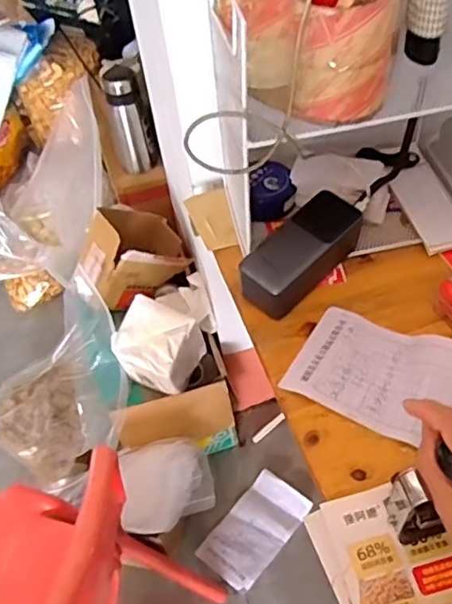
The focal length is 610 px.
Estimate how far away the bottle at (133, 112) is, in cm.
108.9
